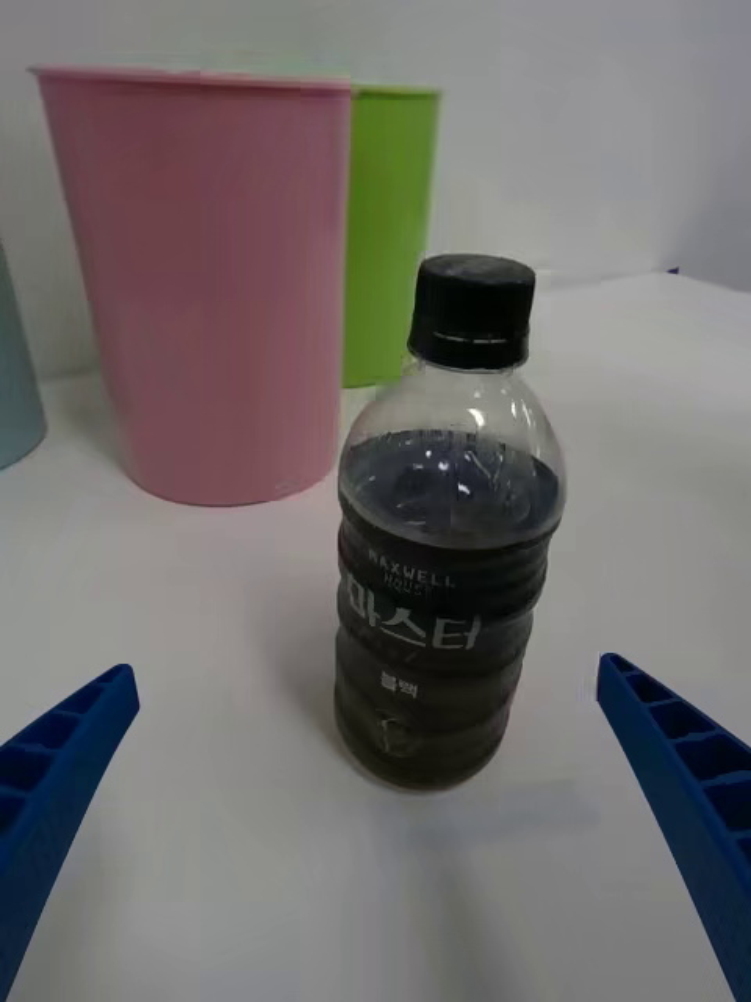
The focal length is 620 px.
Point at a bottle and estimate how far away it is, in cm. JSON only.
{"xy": [446, 533], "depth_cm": 16.2}
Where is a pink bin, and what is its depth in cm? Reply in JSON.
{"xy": [212, 284], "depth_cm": 30.8}
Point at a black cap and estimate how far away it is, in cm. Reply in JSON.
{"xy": [473, 307], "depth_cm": 14.5}
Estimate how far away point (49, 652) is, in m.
0.283
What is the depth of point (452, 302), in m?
0.146
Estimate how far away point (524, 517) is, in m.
0.164
